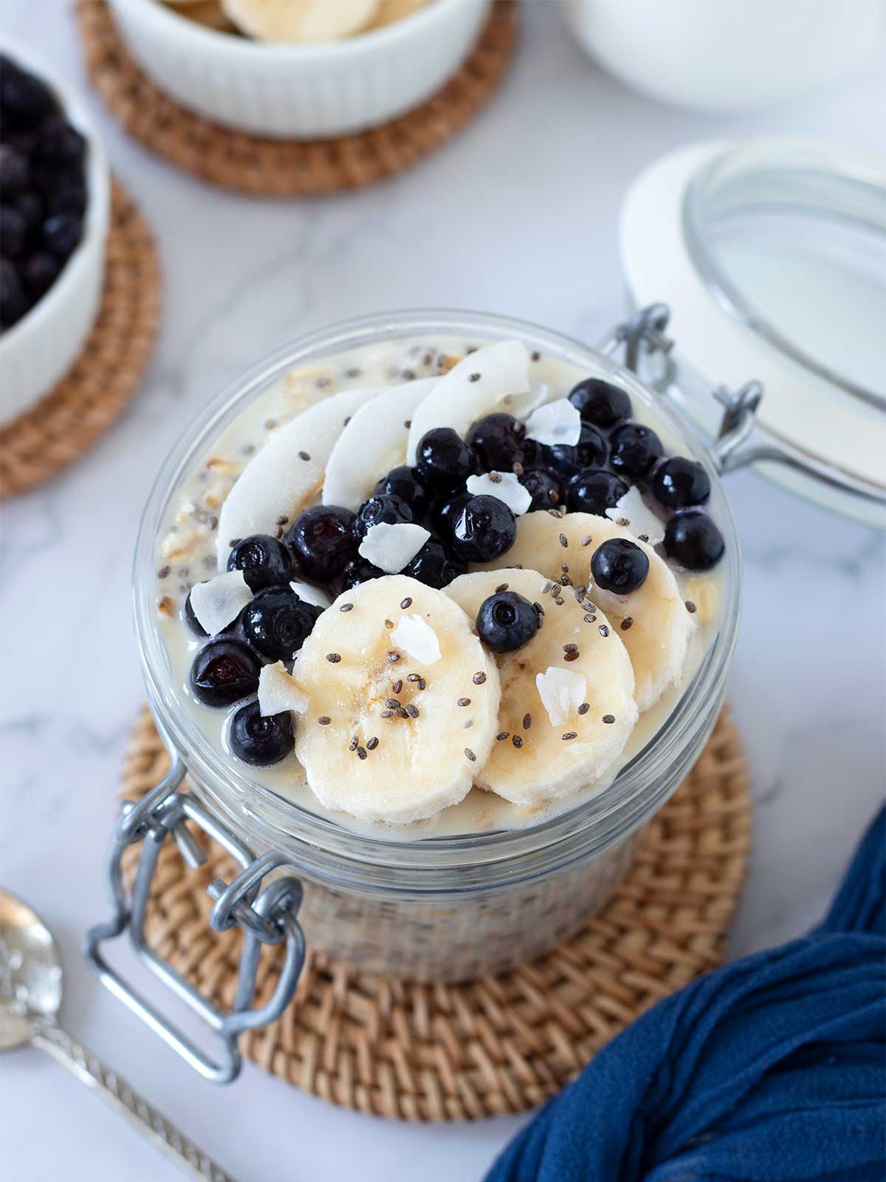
> How far back is the spot at pixel (x=145, y=302) relative to the coconut flake at (x=393, y=545), as seen by the camera? A rough figure will do.
132 mm
> Give the depth of the clip-top glass jar at (x=433, y=874) relative to the camera. A rough figure will do.
301 mm
> What distance separates the banana slice at (x=396, y=702) from the camera? A rough figure will do.
297 mm
> Which is the closer of the two, the blueberry at (x=323, y=541) or the round rattan trivet at (x=487, y=1012)?
The blueberry
> How far away does the spot at pixel (x=465, y=855) sit from the point where this was shot? A rough figure will do.
297 mm
> What's the distance from my viewpoint to the spot at pixel (x=503, y=732)? A rough figure will do.
297 mm
> For this image, determine the depth of the spot at pixel (x=672, y=662). A rough figure will do.
301 mm
> How far is it from the round rattan trivet at (x=487, y=1012) over to the coconut flake at (x=393, y=545)? A rough figure will do.
106 mm
